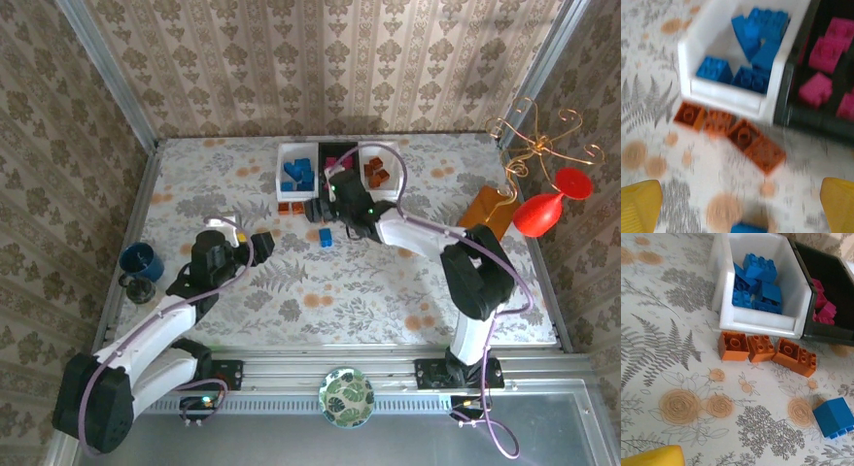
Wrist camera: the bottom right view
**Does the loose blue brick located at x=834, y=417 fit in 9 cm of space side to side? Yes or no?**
Yes

